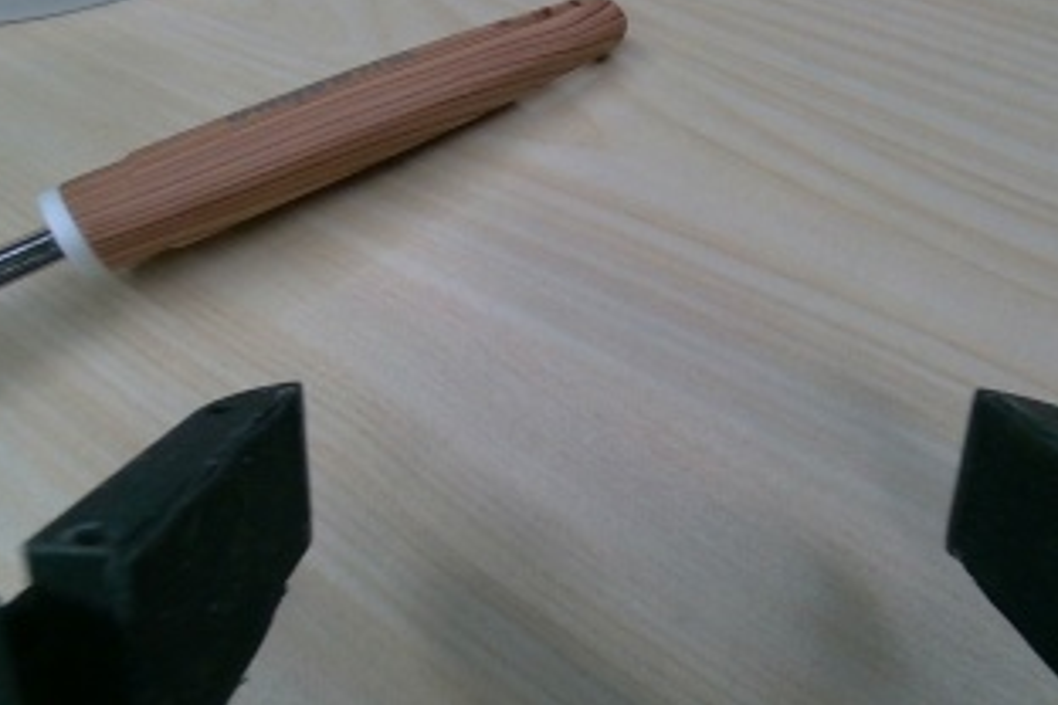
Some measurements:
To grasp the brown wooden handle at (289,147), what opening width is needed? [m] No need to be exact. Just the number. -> 0.02
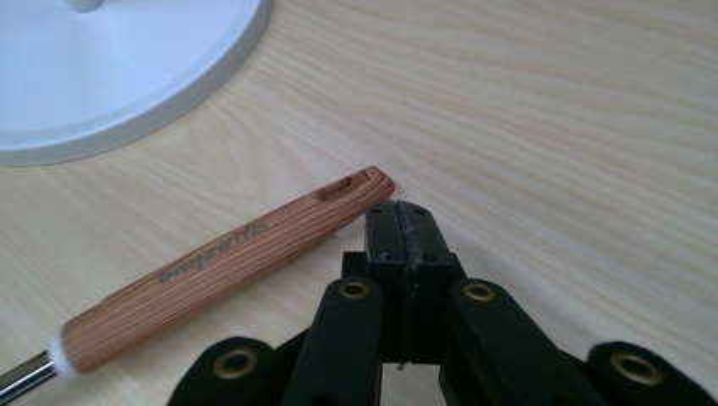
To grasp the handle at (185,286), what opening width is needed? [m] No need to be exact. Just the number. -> 0.02
